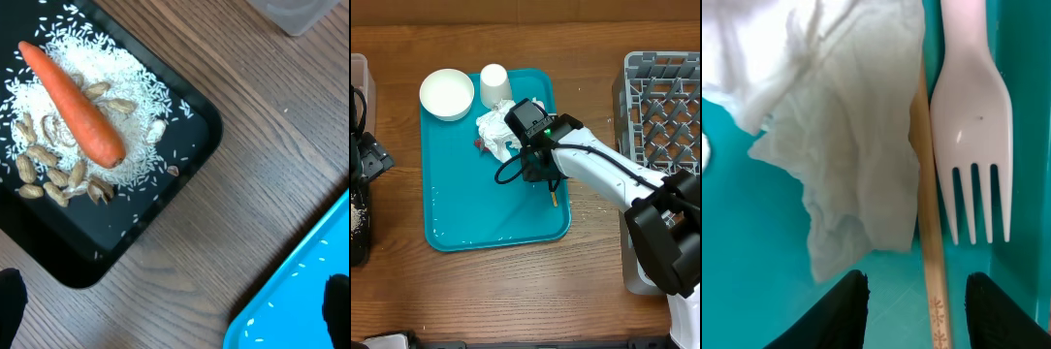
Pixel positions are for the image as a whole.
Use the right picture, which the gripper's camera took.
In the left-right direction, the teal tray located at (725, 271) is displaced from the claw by 7cm to the left.
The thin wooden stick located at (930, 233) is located 2cm from the end effector's fingertips.
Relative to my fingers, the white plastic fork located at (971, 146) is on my right.
